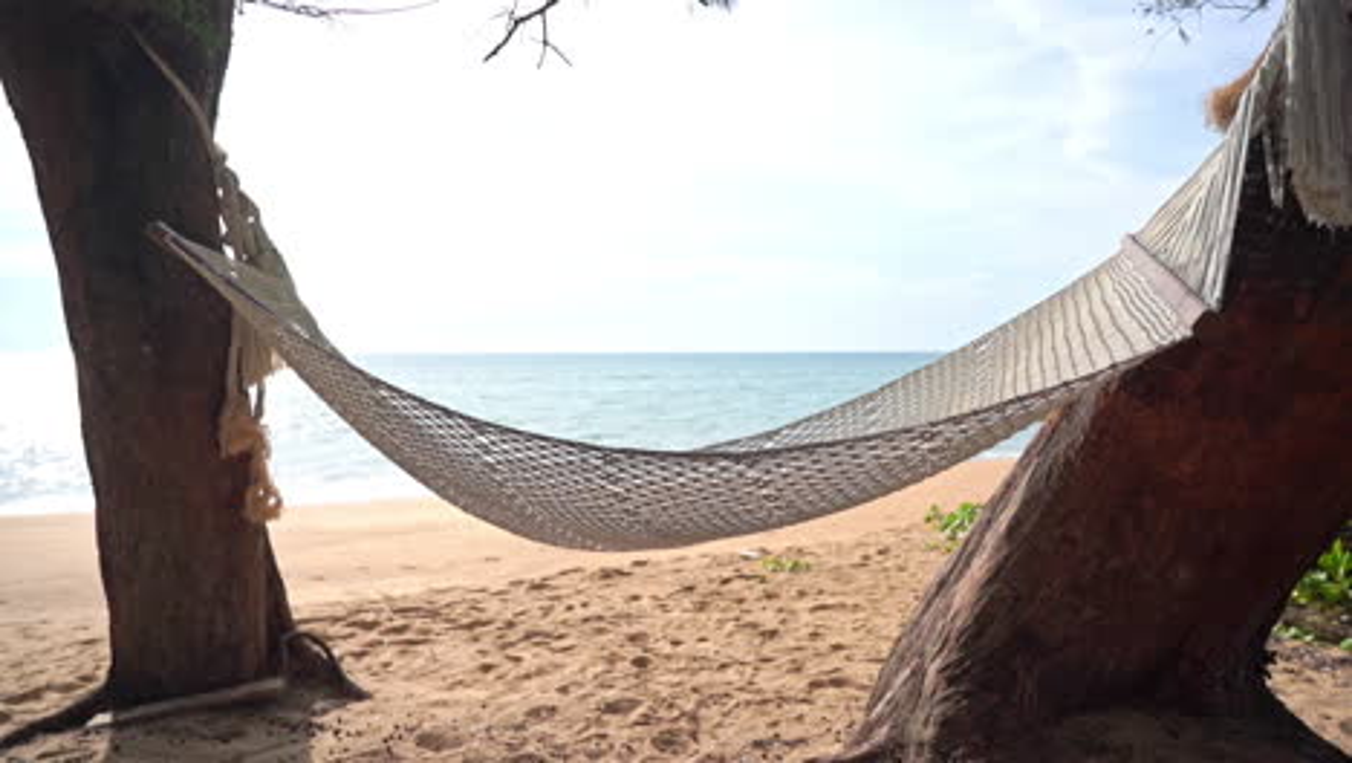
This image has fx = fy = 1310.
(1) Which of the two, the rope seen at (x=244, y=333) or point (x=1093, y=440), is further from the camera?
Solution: The rope seen at (x=244, y=333) is further away.
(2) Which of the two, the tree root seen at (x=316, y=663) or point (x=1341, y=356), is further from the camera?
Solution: The tree root seen at (x=316, y=663) is further away.
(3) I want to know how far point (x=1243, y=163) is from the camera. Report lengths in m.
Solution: The camera is 2.254 m from point (x=1243, y=163).
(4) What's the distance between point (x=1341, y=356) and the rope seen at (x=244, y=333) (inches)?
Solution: Straight line: 90.8 in.
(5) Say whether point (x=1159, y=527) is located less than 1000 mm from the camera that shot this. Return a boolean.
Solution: False
